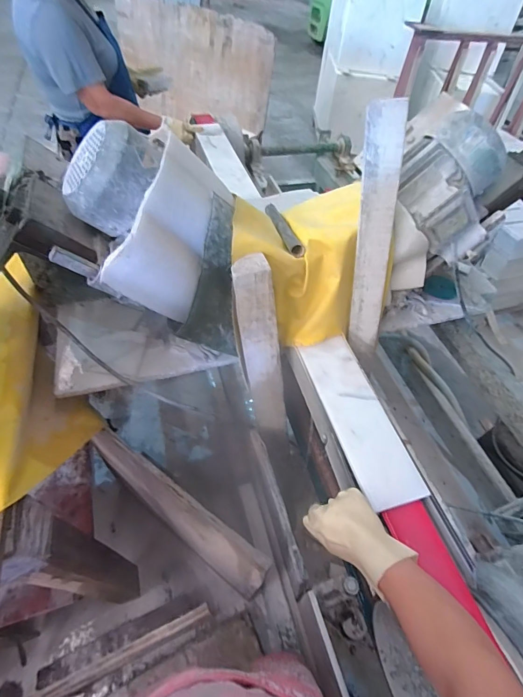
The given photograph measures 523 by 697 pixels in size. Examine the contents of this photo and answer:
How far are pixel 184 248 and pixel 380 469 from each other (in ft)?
1.544

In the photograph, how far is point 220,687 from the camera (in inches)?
15.85

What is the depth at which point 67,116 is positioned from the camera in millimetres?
1263

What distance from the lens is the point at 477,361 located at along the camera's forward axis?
1170 millimetres

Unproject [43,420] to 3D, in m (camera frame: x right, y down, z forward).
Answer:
(-0.428, 0.142, 0.718)

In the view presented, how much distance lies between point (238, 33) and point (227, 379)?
6.784ft

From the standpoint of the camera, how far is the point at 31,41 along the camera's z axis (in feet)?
3.527

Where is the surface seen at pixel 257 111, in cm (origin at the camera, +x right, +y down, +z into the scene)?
(-2.2, -146.4, 225.5)

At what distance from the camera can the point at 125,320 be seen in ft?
2.774

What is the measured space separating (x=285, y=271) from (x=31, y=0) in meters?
1.102

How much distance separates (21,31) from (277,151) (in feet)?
3.125

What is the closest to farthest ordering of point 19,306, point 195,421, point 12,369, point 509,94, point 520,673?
point 520,673
point 12,369
point 19,306
point 195,421
point 509,94

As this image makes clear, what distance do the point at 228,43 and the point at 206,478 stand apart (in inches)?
95.01

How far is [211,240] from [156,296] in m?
0.130

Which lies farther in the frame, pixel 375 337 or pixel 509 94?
pixel 509 94

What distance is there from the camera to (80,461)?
40.25 inches

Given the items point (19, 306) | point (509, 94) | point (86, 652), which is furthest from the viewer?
point (509, 94)

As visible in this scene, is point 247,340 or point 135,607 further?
point 135,607

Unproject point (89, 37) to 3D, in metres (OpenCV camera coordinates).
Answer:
(-0.520, -0.943, 1.108)

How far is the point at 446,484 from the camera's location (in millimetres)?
1374

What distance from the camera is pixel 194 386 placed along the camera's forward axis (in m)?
1.620

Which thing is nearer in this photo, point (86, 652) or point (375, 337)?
point (375, 337)

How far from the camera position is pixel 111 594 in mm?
970
